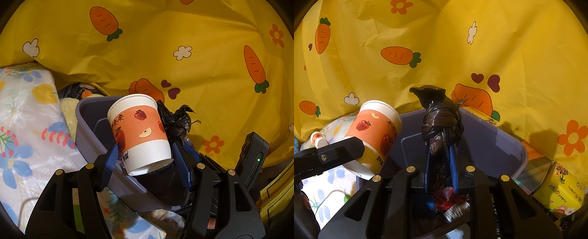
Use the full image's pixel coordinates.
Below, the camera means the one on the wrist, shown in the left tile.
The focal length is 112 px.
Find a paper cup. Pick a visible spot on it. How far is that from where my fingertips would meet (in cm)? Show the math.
Where the fingertips would meet: at (145, 146), depth ≈ 13.1 cm
Paper cup: at (139, 132), depth ≈ 10.1 cm
Forward = object depth - fingertip depth = 10.1 - 13.1 = -3.0 cm
Right of the fingertips ≈ -0.5 cm
Down from the fingertips ≈ -2.1 cm
Distance = sqrt(forward^2 + right^2 + down^2) = sqrt((-3.0)^2 + (-0.5)^2 + (-2.1)^2) = 3.7 cm
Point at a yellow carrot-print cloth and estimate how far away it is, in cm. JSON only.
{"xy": [183, 55], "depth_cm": 32.0}
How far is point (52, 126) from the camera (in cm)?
16.3
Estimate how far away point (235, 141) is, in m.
0.309
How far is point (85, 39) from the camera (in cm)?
27.3
